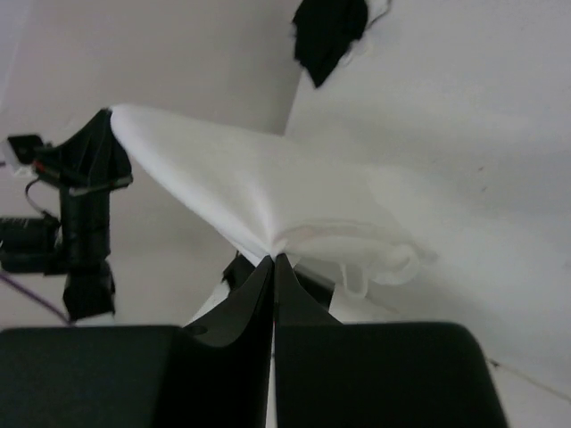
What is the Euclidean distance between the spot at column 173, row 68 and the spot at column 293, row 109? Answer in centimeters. about 29.2 cm
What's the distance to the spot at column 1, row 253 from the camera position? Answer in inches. about 16.2 in
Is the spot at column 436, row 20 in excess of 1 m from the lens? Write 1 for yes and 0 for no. 0
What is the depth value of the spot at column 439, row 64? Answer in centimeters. about 50.9 cm
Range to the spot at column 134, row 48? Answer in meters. about 0.746 m
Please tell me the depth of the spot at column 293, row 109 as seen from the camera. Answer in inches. about 33.7 in
